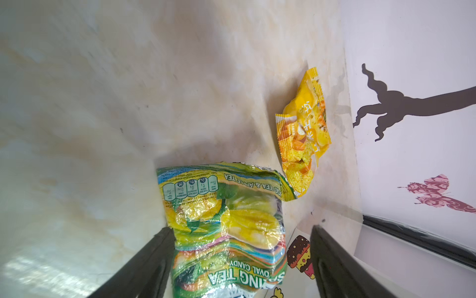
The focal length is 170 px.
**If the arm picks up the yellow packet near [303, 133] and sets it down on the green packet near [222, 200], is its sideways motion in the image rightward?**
no

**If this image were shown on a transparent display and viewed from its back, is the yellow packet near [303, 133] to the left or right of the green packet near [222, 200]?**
left

